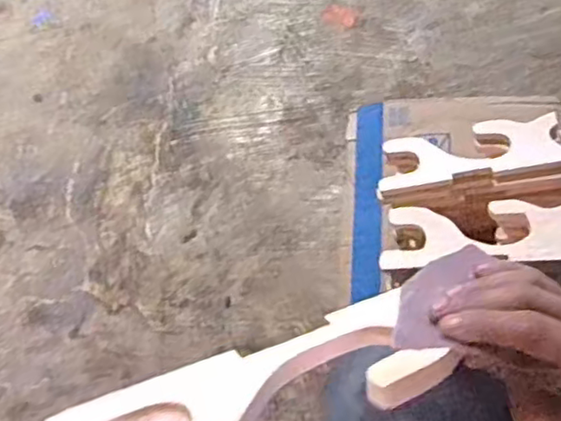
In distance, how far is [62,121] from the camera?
41.13 inches

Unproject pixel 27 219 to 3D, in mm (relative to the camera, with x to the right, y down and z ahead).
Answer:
(-347, 7, 1006)

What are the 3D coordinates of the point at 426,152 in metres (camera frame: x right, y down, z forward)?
(0.179, -0.071, 0.761)

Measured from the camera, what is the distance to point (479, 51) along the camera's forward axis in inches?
37.08

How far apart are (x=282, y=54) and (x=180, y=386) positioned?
0.78m

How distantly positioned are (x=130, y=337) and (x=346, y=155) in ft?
1.21

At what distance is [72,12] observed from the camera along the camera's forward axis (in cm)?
113.3

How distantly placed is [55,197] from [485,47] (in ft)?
2.21

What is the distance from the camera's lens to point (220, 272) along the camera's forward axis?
897 millimetres

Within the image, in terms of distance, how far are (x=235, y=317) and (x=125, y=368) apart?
0.478 feet

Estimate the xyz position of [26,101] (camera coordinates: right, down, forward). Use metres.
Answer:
(-0.379, -0.172, 1.077)

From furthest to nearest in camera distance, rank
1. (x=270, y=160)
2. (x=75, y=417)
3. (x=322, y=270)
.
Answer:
(x=270, y=160)
(x=322, y=270)
(x=75, y=417)

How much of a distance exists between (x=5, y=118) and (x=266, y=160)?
1.369 ft

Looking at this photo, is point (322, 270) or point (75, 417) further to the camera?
point (322, 270)

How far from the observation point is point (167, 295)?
0.90m

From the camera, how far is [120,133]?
101.5 cm

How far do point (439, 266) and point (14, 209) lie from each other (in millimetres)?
788

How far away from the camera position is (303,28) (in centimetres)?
103.7

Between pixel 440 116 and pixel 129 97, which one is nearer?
pixel 440 116

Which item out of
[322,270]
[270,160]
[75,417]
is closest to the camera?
[75,417]

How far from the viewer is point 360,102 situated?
3.128 feet

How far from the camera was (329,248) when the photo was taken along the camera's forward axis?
0.87 m
